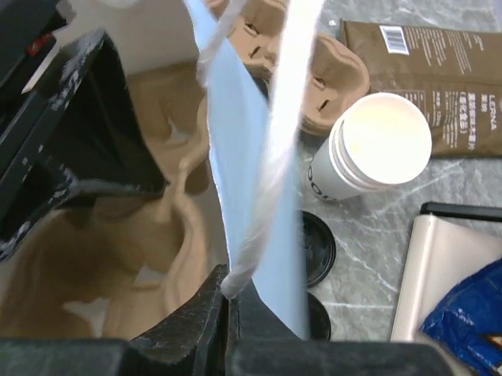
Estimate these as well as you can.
Prompt: So how far away from us is the black lid located at x=318, y=241 in this picture? Round it.
Response: About 46 cm

Prompt: What is the true length of the black lid located at x=318, y=241, not its size in pixels? Round it.
Response: About 8 cm

Prompt: Let's figure out how wide the black lid located at x=318, y=241 is. Round it.
Response: About 4 cm

Prompt: Estimate the white cup located at x=378, y=147's real width, not how big it looks in the image. Round it.
Response: About 8 cm

Prompt: Work out how far the bag located at x=471, y=99 is from the white cup located at x=378, y=147. Round it.
Response: About 26 cm

Prompt: Find the distance between the white cup located at x=378, y=147 and the camera. Round it.
Response: About 35 cm

Prompt: Can u tell how long the white cup located at x=378, y=147 is
Round it.
Response: About 12 cm

